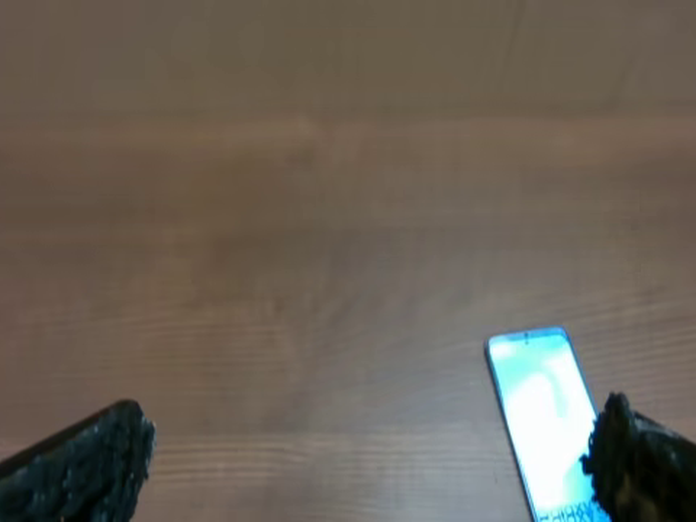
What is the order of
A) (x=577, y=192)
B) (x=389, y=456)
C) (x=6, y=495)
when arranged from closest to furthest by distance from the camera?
(x=6, y=495)
(x=389, y=456)
(x=577, y=192)

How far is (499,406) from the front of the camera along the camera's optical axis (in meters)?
0.39

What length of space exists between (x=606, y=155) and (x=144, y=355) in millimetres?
540

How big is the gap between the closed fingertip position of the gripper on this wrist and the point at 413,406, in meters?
0.32

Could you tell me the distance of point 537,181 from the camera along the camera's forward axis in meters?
0.52

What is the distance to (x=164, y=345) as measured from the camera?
0.44m

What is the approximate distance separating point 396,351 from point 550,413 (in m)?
0.14

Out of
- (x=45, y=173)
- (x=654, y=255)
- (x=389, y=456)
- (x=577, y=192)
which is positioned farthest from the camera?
(x=45, y=173)

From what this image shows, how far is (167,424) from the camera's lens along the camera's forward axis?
15.90 inches

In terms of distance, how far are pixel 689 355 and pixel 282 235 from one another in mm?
405

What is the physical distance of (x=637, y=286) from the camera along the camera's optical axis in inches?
17.50

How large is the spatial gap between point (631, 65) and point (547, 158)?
144 mm

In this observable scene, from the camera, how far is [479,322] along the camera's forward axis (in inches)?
17.11

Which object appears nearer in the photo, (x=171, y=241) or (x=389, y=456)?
(x=389, y=456)

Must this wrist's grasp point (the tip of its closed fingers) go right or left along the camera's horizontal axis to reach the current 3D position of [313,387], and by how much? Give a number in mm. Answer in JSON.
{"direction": "left", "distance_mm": 34}

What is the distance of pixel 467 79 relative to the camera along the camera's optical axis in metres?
0.54

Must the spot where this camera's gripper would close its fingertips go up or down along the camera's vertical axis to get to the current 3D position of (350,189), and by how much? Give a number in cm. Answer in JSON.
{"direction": "up", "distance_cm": 11.3}

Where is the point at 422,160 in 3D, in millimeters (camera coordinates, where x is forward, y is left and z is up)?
(542, -87, 117)

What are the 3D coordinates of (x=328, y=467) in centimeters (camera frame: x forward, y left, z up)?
(37.8, 1.5, -16.6)

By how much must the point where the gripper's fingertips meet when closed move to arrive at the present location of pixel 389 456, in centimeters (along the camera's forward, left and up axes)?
(28.4, -2.9, -12.4)

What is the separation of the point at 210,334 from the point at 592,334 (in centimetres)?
35.3

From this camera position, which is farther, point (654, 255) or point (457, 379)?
point (654, 255)

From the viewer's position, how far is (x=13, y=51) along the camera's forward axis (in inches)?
20.50

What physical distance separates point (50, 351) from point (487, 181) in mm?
468

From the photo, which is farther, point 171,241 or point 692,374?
point 171,241

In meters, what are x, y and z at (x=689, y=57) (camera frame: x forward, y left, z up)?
(0.510, -0.391, 0.233)

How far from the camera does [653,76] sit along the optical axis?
532 mm
